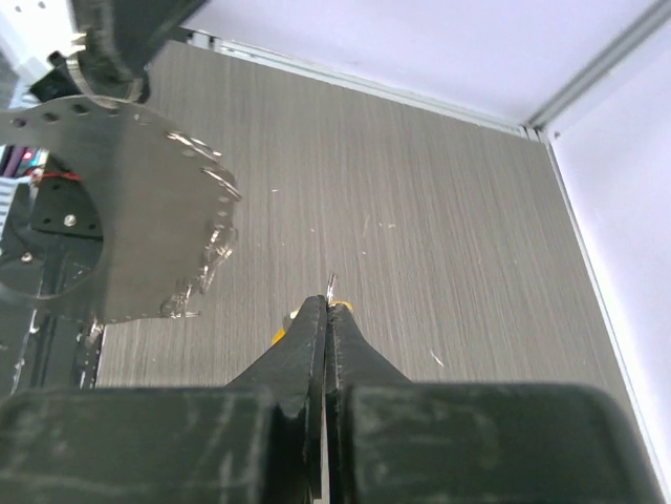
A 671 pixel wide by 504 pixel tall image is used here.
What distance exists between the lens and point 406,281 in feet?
1.95

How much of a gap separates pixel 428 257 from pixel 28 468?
61.4 centimetres

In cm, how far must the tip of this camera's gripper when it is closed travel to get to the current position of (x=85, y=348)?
35.6

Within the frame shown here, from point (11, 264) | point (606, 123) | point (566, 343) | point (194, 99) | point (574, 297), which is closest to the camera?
point (11, 264)

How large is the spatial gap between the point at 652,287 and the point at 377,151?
465mm

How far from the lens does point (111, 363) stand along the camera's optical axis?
0.42 metres

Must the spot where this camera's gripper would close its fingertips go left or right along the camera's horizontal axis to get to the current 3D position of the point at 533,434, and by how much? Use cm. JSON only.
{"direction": "right", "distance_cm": 1.7}

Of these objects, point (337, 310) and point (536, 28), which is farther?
point (536, 28)

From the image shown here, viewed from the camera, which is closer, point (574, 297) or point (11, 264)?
point (11, 264)

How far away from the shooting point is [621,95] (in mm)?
775

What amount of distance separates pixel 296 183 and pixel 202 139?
129 mm

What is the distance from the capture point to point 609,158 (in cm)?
78.1

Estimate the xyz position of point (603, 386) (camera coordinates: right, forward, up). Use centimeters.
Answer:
(38.8, 64.9, -19.5)

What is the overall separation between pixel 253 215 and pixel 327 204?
0.10 meters

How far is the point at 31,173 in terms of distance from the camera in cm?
46.4

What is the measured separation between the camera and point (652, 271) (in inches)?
27.00

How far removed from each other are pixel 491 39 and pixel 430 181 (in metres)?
0.28

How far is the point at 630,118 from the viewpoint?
29.65 inches

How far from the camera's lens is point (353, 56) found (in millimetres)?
773

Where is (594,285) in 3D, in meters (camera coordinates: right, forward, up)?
(0.430, 0.746, -0.055)

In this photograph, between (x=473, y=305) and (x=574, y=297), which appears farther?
(x=574, y=297)

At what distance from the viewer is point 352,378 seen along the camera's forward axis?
8.3 cm

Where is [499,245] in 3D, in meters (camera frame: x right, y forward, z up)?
(0.252, 0.695, 0.010)

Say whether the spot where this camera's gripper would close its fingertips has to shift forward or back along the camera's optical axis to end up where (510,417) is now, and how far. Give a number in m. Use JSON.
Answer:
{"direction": "back", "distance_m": 0.116}

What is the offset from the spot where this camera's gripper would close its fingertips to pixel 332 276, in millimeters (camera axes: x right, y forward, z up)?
(0, 403, -10)

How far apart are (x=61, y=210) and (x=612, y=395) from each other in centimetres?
74.8

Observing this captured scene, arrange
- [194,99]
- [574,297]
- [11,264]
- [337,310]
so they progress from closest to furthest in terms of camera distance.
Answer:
[337,310] → [11,264] → [194,99] → [574,297]
